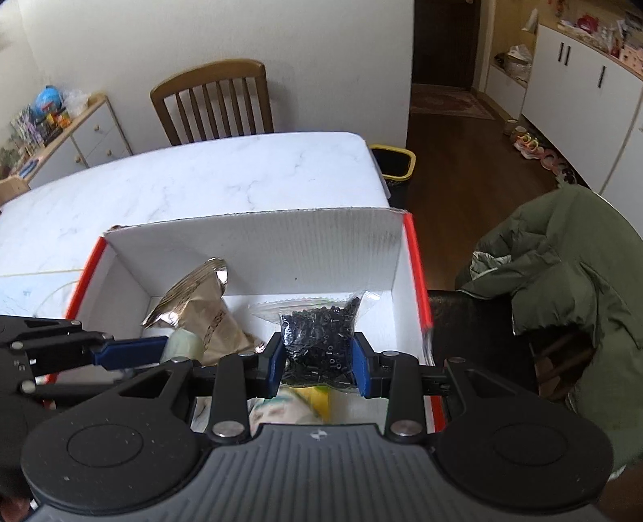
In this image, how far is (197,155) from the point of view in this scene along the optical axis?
1.611 feet

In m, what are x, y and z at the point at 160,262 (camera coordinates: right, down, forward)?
(-0.155, 0.001, 0.264)

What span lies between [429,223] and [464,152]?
0.761 meters

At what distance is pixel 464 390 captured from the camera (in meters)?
0.068

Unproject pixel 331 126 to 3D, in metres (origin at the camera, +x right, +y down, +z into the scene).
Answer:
(0.043, -0.566, 1.186)

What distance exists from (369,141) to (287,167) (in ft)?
3.068

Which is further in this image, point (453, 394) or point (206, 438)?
point (453, 394)

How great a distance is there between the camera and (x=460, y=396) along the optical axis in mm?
66

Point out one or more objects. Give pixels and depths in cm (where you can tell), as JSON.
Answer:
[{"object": "box", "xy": [329, 244], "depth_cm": 24.7}, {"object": "dull olive cloth jacket", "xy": [580, 261]}, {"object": "table", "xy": [224, 175], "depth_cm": 44.3}, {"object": "varnished wooden chair", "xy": [210, 70], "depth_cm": 85.8}]

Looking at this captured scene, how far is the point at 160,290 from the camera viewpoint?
301 millimetres

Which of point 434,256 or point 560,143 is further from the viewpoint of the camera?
point 560,143

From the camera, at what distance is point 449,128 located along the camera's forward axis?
74.29 inches

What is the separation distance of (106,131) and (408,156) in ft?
4.268

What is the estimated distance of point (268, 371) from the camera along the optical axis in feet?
0.303

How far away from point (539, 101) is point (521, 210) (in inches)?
71.76

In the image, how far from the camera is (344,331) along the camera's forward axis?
13.8cm

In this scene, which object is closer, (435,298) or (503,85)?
(435,298)

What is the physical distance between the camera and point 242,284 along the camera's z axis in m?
0.291
